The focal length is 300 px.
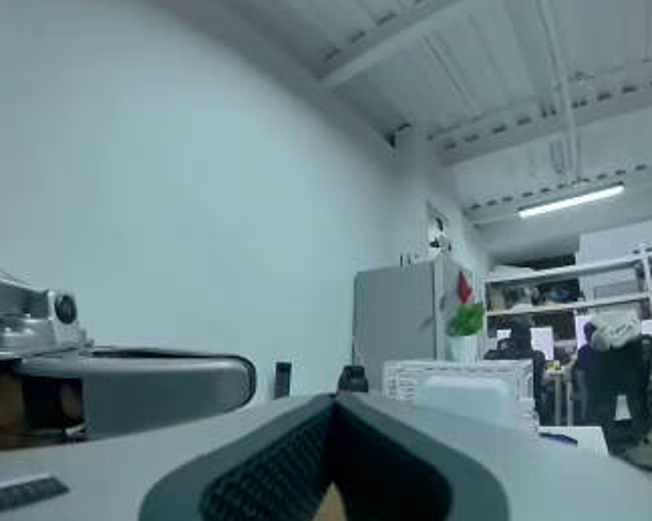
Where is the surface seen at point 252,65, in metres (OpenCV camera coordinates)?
(-0.398, -1.034, 1.407)

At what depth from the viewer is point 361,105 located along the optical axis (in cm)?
217.1

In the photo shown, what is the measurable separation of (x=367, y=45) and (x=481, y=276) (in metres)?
3.122

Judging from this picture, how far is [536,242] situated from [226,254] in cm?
390.5

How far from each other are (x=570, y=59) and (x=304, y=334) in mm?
2452

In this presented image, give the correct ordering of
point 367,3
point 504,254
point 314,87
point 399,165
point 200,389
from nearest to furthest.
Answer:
point 200,389
point 367,3
point 314,87
point 399,165
point 504,254

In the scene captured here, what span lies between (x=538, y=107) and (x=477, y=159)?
0.696m

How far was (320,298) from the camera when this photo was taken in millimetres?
1546

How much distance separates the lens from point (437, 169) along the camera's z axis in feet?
8.168

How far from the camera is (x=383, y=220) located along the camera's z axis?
2090mm

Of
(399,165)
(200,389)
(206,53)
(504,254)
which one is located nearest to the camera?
(200,389)

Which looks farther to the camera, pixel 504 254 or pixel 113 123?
pixel 504 254

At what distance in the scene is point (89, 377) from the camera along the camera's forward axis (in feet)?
0.322

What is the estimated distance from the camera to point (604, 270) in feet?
8.633

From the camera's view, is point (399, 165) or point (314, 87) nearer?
point (314, 87)

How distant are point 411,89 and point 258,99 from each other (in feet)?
4.019

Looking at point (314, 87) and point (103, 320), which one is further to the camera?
point (314, 87)

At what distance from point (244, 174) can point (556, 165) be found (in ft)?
10.273

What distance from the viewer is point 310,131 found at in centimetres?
167.0

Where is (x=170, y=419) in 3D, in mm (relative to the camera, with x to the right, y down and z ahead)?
(-67, 69, 116)

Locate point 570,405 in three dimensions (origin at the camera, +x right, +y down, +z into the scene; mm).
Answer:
(1815, 1121, 1797)

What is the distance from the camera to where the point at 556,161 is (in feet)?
8.347

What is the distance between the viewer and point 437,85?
1921 mm
